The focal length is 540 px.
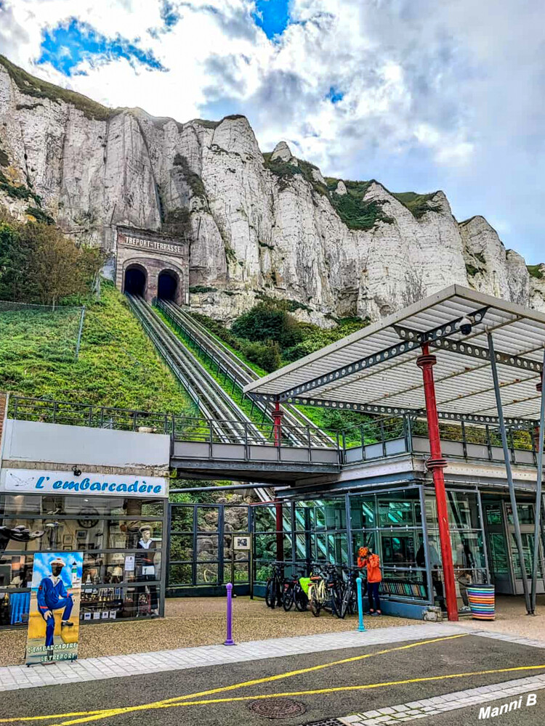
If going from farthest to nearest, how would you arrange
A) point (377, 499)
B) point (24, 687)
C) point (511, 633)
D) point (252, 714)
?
point (377, 499)
point (511, 633)
point (24, 687)
point (252, 714)

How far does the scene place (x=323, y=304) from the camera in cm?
7256

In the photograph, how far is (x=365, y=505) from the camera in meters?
15.0

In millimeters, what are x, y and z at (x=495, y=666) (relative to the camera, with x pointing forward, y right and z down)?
(7707, 3166, 4309)

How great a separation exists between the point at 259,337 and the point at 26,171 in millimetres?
33105

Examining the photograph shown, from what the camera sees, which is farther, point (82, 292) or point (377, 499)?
point (82, 292)

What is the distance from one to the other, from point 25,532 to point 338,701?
8.02 metres

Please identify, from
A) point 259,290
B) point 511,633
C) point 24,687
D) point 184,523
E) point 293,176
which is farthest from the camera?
point 293,176

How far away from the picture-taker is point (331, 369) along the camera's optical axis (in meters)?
17.6

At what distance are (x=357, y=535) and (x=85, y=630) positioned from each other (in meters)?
7.36

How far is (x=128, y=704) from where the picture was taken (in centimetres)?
591

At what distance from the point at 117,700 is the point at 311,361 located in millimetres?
11377

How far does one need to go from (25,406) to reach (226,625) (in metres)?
7.45

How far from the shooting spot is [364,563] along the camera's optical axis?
527 inches

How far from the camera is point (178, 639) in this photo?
9.98 metres

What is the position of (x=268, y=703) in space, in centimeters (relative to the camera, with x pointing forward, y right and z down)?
(603, -4, 377)

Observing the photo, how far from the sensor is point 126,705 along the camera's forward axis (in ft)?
19.3

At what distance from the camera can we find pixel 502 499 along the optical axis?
17.6 metres

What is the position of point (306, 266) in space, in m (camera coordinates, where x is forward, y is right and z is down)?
(72.88, 4.53, -13.00)

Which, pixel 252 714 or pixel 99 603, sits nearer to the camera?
pixel 252 714

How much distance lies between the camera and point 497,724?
5281mm

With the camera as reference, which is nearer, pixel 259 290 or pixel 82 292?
pixel 82 292

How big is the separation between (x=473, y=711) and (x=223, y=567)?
13176 millimetres
